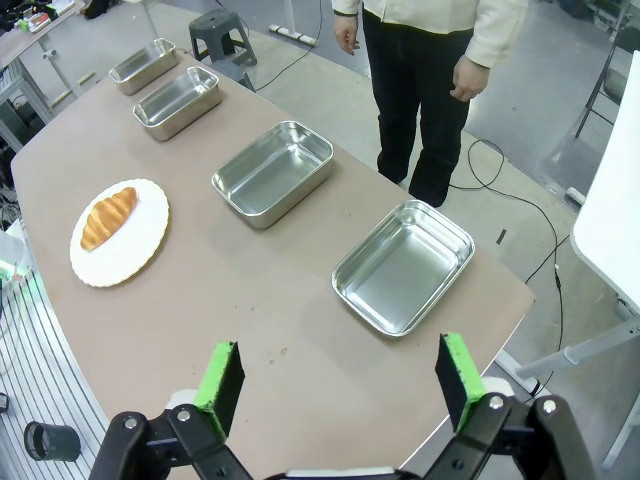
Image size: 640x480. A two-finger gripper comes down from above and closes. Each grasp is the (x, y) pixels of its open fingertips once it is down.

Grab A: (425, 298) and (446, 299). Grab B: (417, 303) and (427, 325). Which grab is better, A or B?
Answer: B

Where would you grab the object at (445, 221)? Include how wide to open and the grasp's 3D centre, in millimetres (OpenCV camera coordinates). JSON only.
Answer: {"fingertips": [[427, 292], [444, 305]], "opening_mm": 31, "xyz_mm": [159, 72, 479]}

